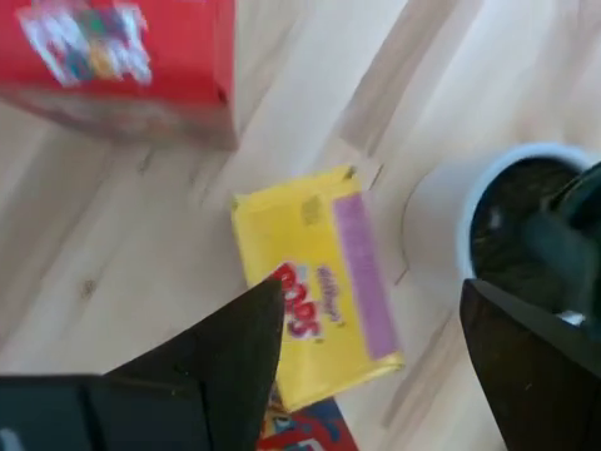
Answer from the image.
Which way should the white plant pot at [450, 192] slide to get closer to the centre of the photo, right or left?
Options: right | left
left
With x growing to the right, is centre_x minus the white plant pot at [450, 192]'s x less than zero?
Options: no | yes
yes
